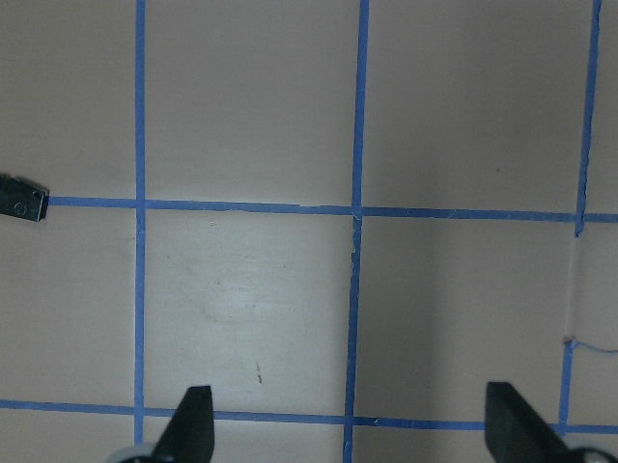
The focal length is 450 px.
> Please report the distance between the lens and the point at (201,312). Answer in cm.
50.6
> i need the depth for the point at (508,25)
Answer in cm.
47.4
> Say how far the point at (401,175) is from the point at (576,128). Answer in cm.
19.4
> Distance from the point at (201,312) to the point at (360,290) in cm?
18.1
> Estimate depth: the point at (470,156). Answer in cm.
48.6
